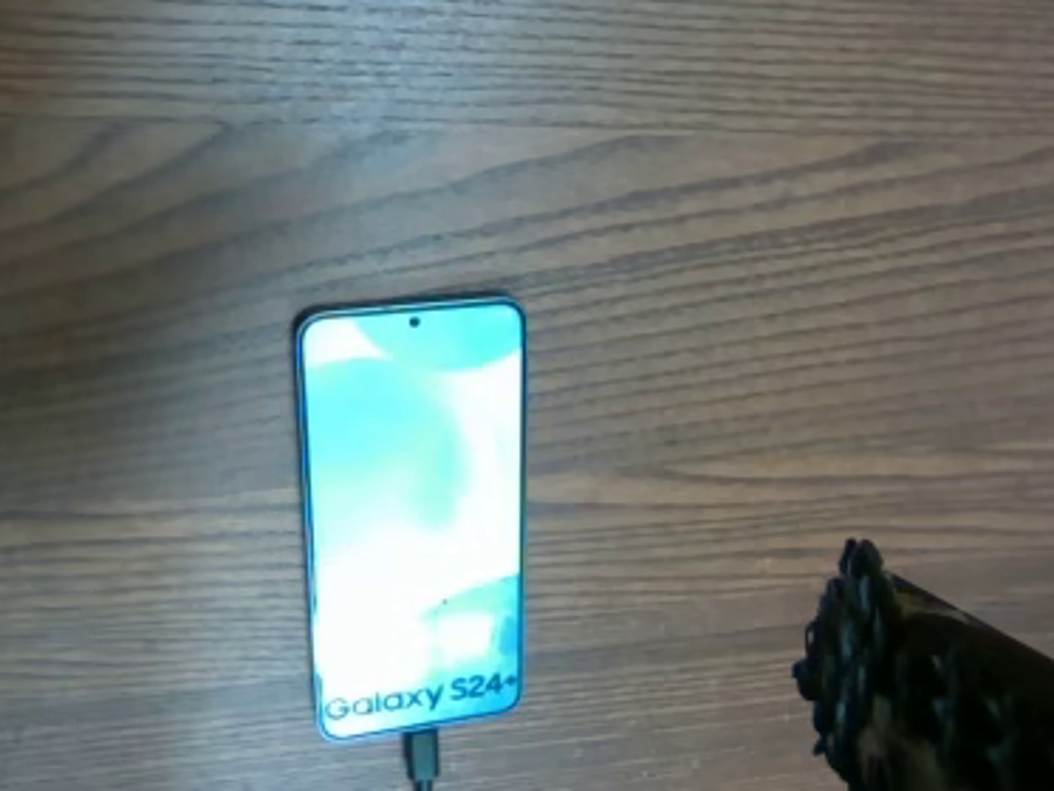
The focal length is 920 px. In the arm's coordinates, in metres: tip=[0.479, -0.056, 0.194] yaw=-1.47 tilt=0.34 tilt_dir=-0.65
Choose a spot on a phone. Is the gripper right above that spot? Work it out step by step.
Phone: at (408, 368)
Spot straight below the gripper: (244, 259)
Error right in the picture ≈ 0.050 m
Error up in the picture ≈ -0.035 m
Picture right, in the arm's axes = (cos(yaw), sin(yaw)) = (cos(-1.47), sin(-1.47)) = (0.101, -0.995)
Picture up, in the arm's axes = (-sin(yaw), cos(yaw)) = (0.995, 0.101)
Move = error right × picture right + error up × picture up = 0.050 × (0.101, -0.995) + (-0.035) × (0.995, 0.101) = (-0.030, -0.053) m
Target = tip + move = (0.479, -0.056) + (-0.030, -0.053) = (0.449, -0.109) m
Distance to move = √((-0.030)² + (-0.053)²) = 0.061 m
Lined up (within 0.02 m)? 0.061 ≥ 0.02, so no
